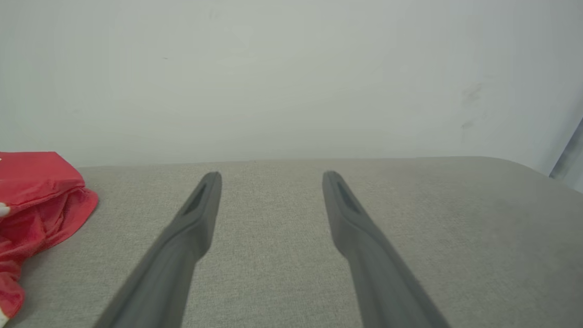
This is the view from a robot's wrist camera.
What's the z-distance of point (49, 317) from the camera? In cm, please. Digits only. 18.6
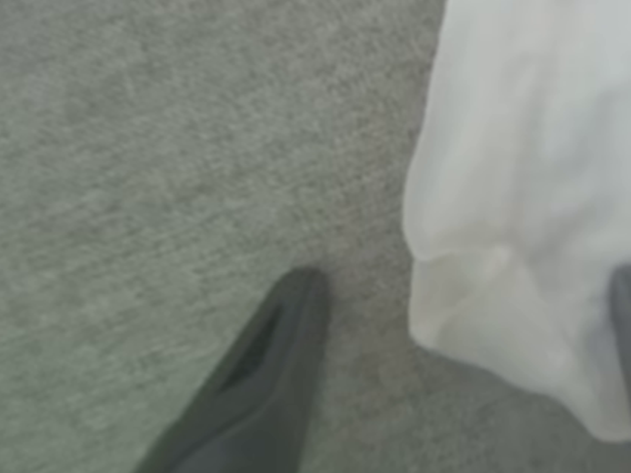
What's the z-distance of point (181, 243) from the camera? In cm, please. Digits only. 10.6
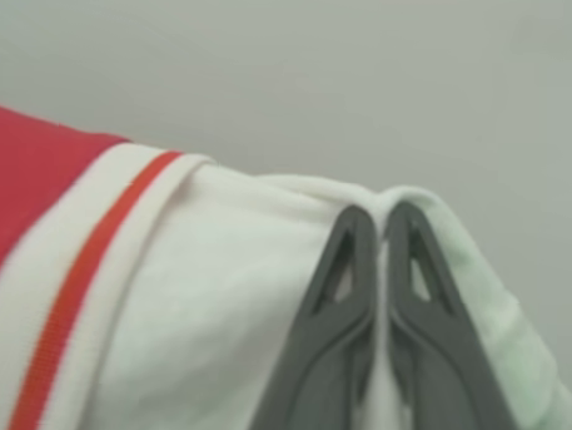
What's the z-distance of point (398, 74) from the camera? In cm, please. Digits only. 44.8
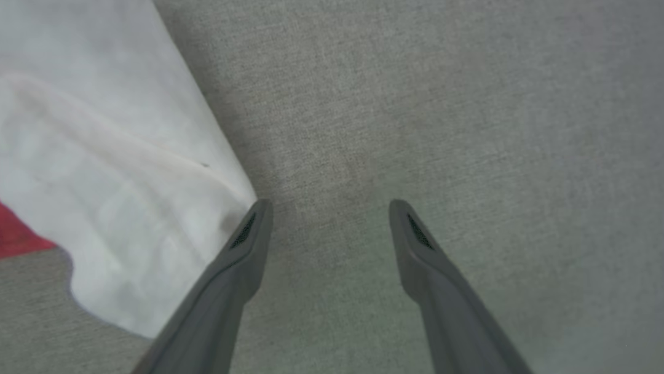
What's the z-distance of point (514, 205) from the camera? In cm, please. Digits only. 13.4
